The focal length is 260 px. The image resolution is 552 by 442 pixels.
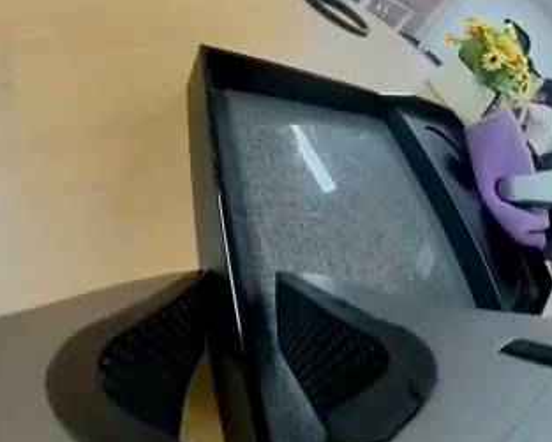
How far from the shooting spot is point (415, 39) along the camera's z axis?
3.744 m

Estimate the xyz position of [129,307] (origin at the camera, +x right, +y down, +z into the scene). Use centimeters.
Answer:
(-4.6, 3.1, 8.3)

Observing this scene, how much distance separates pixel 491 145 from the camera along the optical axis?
0.233 meters

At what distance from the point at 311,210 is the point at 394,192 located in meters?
0.078

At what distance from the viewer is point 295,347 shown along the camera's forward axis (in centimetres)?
11.6

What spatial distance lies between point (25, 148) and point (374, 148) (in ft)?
0.785

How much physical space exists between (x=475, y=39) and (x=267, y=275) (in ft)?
1.744

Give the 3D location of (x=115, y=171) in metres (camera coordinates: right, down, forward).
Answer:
(-0.083, -0.022, 0.123)

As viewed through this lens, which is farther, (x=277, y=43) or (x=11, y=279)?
(x=277, y=43)

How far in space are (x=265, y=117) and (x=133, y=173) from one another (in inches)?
3.66

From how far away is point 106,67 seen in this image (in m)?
0.141

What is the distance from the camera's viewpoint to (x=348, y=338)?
0.270 feet

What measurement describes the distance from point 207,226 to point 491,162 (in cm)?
28.2

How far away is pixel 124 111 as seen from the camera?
13.7 centimetres

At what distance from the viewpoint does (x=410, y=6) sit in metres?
2.408

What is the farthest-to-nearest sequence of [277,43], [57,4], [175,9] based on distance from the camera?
[277,43], [175,9], [57,4]

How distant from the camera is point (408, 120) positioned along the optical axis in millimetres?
227

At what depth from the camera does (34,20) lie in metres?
0.121

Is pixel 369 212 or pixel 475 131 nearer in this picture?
pixel 369 212

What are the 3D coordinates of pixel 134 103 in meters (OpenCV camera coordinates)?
(-0.090, -0.071, 0.143)

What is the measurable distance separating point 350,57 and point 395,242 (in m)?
0.304

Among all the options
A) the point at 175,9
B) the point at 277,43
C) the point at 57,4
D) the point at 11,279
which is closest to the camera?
the point at 11,279

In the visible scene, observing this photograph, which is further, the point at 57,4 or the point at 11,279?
the point at 57,4
